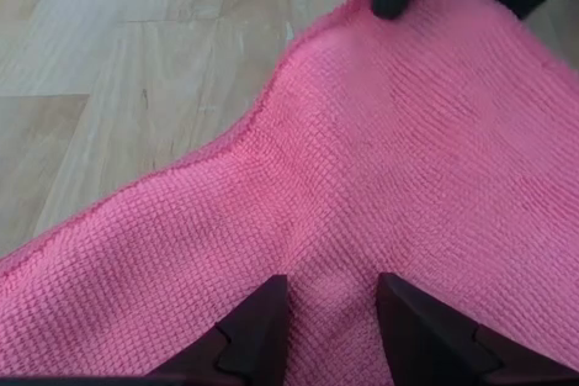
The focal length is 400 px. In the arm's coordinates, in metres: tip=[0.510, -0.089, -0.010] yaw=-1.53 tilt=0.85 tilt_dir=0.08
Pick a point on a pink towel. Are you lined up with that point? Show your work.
Pink towel: pixel (330, 333)
Where the gripper would land if it went straight down: (334, 294)
Offset right in the image ~ -0.001 m
Offset up in the image ~ -0.012 m
Image right, in the arm's axes = (cos(yaw), sin(yaw)) = (cos(-1.53), sin(-1.53)) = (0.041, -0.999)
Image up, in the arm's axes = (-sin(yaw), cos(yaw)) = (0.999, 0.041)
Move = offset right * image right + offset up * image up = -0.001 * (0.041, -0.999) + (-0.012) * (0.999, 0.041) = (-0.012, 0.001) m
Goal = tip + move = (0.510, -0.089) + (-0.012, 0.001) = (0.498, -0.088) m
Distance to move = sqrt((-0.012)**2 + 0.001**2) = 0.012 m
Lined up (within 0.02 m)? 0.012 < 0.02, so yes
